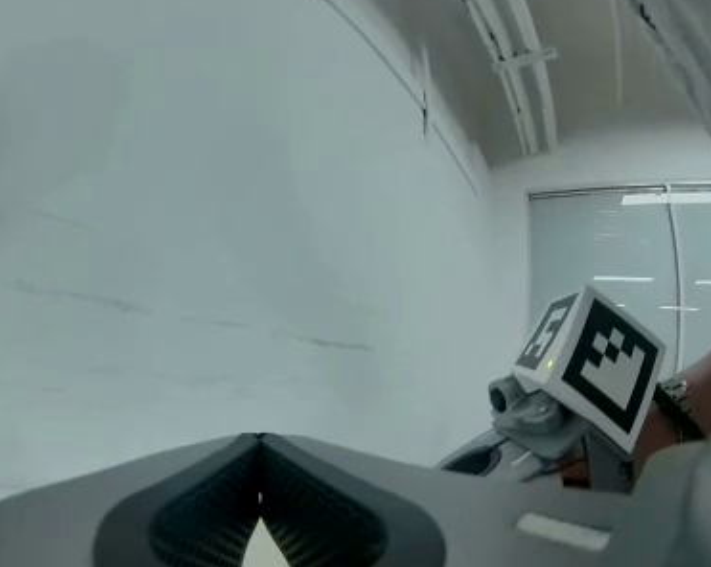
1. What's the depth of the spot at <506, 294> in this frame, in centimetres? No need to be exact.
221 centimetres
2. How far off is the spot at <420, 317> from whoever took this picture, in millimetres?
1248 millimetres
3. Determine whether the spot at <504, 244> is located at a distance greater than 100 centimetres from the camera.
Yes
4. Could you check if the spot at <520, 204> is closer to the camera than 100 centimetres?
No
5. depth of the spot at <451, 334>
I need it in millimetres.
1631 millimetres
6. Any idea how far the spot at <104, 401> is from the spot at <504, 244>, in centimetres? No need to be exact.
250 centimetres
